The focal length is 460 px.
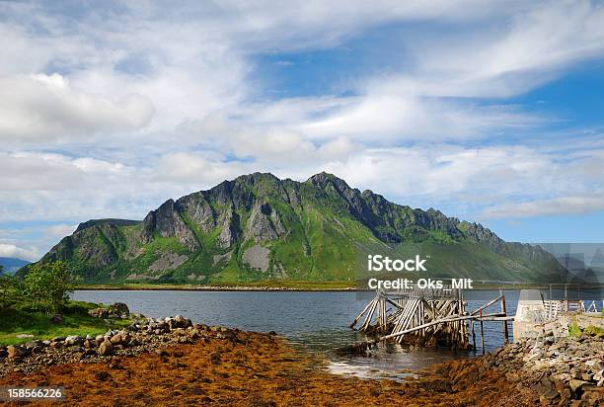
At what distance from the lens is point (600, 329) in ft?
98.5

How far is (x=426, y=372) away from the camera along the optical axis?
1293 inches

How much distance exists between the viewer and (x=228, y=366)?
32781mm

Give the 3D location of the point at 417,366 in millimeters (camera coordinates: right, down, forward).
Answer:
(9168, 12835, 36406)

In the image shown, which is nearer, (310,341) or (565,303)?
(565,303)

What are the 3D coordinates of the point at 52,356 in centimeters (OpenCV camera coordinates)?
(-1576, 964, 2912)

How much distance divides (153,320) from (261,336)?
12126mm

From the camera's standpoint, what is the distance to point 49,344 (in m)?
31.2

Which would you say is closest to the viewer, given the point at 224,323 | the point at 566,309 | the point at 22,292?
the point at 566,309

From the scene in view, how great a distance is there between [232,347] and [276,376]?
38.5 feet

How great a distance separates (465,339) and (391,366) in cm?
1533

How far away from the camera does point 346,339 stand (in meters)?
54.4

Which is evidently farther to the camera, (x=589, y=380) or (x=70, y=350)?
(x=70, y=350)

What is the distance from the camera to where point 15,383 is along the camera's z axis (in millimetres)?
23703

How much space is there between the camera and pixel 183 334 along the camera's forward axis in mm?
43594

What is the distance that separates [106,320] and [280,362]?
67.3ft

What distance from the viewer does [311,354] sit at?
42.1 metres

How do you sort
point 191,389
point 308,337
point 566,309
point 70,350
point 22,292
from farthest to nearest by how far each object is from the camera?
1. point 308,337
2. point 22,292
3. point 566,309
4. point 70,350
5. point 191,389

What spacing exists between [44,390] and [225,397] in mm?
8967

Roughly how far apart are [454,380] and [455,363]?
12.3ft

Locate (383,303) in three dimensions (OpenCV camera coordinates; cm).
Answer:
(1022, 1258, 5781)

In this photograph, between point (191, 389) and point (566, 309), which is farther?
point (566, 309)

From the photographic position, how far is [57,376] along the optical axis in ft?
84.2
